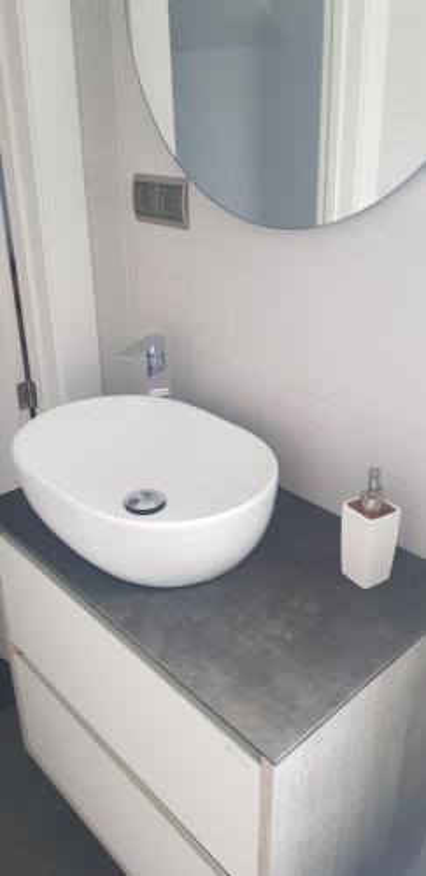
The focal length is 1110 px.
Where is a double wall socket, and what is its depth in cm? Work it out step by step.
Location: (162, 200)
Edges: (134, 184), (188, 219)
Size in pixels = sqrt((188 - 134)^2 + (219 - 184)^2) = 64 px
Physical size ≈ 11.6 cm
Depth = focal length * physical size / size in pixels = 1110 * 11.6 / 64 = 201.2 cm
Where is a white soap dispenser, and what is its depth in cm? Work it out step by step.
Location: (369, 533)
Edges: (365, 586), (376, 466)
Size in pixels = sqrt((376 - 365)^2 + (586 - 466)^2) = 121 px
Physical size ≈ 18.2 cm
Depth = focal length * physical size / size in pixels = 1110 * 18.2 / 121 = 167.0 cm
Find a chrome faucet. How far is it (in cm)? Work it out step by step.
Location: (151, 363)
Edges: (141, 339), (167, 396)
Size in pixels = sqrt((167 - 141)^2 + (396 - 339)^2) = 63 px
Physical size ≈ 11.4 cm
Depth = focal length * physical size / size in pixels = 1110 * 11.4 / 63 = 200.9 cm
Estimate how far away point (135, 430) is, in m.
2.034
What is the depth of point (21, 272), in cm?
211.0
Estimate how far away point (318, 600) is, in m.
1.712
